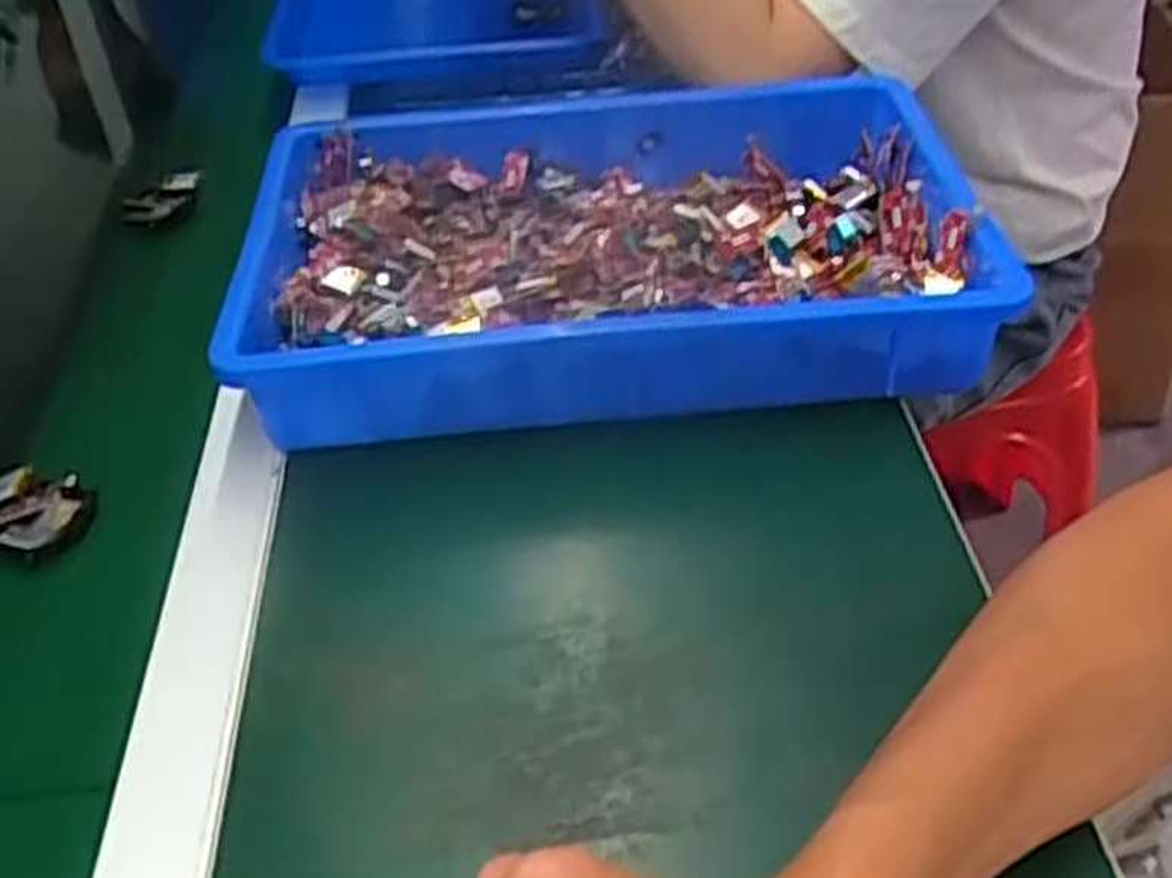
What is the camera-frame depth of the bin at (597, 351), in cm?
65.0
